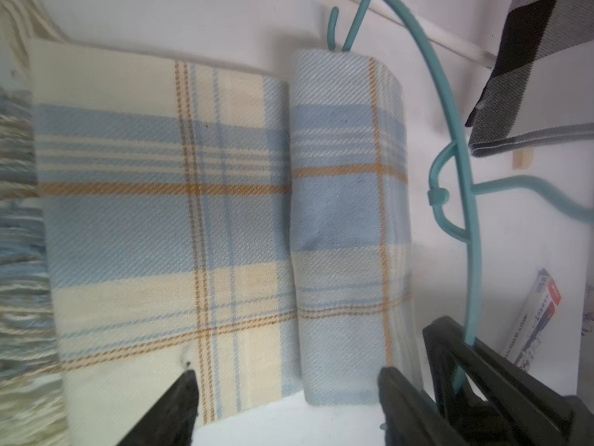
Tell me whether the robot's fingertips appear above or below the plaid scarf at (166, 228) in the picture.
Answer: In the picture, the robot's fingertips are below the plaid scarf at (166, 228).
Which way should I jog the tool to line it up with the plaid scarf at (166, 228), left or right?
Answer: Pretty sure it's left.
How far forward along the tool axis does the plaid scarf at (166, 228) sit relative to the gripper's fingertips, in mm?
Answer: 105mm along the approach axis.
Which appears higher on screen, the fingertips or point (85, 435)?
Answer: The fingertips are higher in the camera image.
